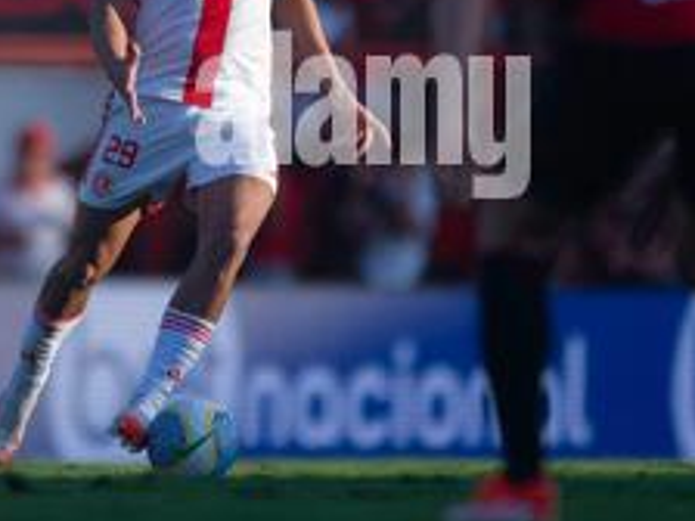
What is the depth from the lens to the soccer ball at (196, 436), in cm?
1181.6
